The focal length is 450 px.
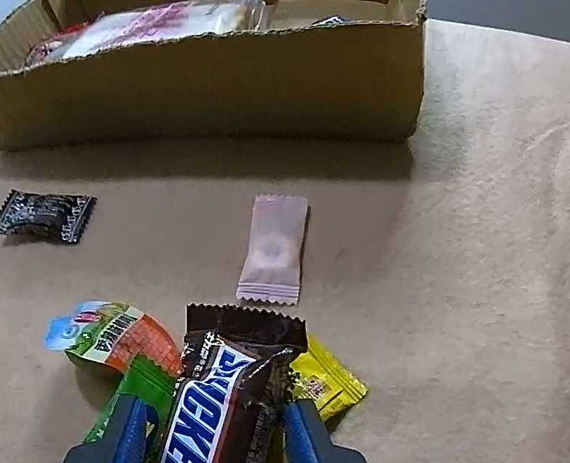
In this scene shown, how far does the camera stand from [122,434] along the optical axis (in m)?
0.087

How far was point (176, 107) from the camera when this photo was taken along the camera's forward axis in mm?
204

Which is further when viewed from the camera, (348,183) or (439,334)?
(348,183)

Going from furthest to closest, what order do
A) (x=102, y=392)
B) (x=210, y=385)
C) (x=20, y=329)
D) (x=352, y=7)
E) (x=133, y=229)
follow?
1. (x=352, y=7)
2. (x=133, y=229)
3. (x=20, y=329)
4. (x=102, y=392)
5. (x=210, y=385)

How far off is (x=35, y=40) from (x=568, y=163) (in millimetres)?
348

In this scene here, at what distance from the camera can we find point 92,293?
171mm

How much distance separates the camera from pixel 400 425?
12.7cm

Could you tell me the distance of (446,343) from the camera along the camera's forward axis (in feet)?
0.472

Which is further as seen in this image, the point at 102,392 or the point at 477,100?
the point at 477,100

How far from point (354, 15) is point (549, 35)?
54.5cm

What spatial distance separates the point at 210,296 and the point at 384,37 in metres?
0.120

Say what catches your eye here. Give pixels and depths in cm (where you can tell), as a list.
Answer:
- orange-green pouch (113, 338): 13.4 cm
- cardboard box (208, 81): 18.8 cm
- pink-printed pack (157, 26): 23.3 cm
- pink sachet (274, 257): 16.9 cm
- green packet (135, 389)
- yellow packet (326, 382): 13.1 cm

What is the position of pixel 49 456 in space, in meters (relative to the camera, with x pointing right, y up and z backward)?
(-0.080, -0.077, -0.127)

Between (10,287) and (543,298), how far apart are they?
22.5 centimetres

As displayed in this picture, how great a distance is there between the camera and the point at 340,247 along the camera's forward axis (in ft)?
0.569

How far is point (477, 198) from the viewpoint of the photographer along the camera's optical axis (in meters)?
0.183

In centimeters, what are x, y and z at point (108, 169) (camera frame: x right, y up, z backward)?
(-8.9, 3.4, -21.9)

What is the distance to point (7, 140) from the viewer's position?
235 millimetres
